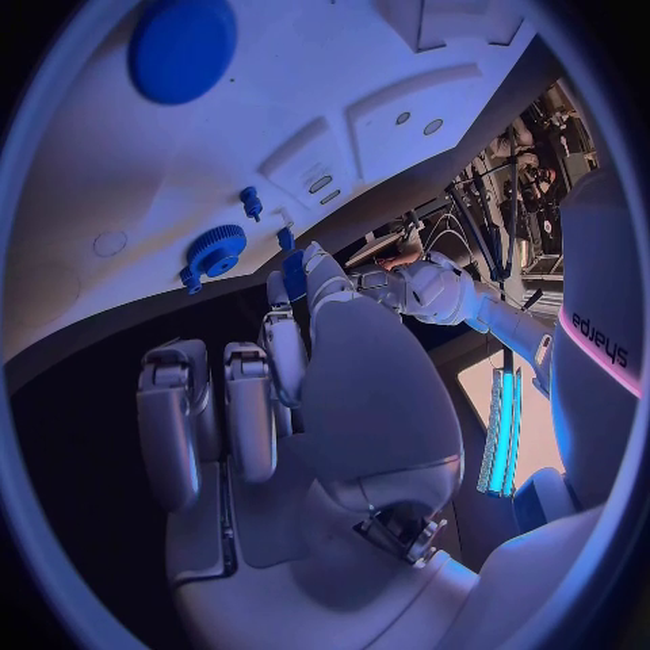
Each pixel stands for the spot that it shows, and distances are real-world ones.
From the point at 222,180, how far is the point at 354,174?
5.21 inches

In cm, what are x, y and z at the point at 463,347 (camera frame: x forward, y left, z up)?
(247.4, -240.0, -30.3)

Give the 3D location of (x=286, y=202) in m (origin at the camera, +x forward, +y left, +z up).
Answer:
(0.163, 0.033, 0.096)

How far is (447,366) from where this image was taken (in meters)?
2.405

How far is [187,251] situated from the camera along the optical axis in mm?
133

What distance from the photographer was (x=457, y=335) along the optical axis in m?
2.672

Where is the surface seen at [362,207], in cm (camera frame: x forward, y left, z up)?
(30.7, -7.9, 17.4)

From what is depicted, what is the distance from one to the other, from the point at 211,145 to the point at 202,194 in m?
0.034

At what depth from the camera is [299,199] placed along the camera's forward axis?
0.159 m

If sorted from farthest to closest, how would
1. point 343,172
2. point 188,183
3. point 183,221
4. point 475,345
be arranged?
point 475,345, point 343,172, point 183,221, point 188,183

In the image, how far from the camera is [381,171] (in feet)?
0.578

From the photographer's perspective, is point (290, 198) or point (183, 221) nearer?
point (183, 221)

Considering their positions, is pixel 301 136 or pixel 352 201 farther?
pixel 352 201

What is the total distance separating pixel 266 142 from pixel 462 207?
0.685 meters

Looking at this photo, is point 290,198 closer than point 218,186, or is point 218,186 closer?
point 218,186

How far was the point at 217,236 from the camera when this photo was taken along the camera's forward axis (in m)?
0.133

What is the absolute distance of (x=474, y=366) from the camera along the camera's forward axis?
1.979 metres

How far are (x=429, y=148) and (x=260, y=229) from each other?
0.215 meters

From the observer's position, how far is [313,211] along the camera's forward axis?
21.6 centimetres

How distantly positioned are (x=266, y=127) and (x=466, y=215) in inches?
27.42

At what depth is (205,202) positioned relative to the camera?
99mm

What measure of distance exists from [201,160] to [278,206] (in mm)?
100

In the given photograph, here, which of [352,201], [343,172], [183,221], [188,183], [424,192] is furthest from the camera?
[424,192]
